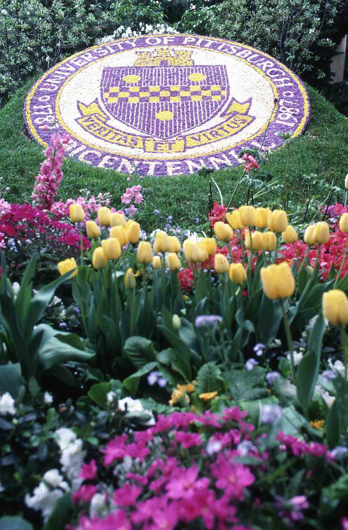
Compute the depth of the green plant stem at pixel [288, 340] in camera coordinates. Report lengths in feet. No need to be exact. Answer in JSON.

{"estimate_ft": 5}

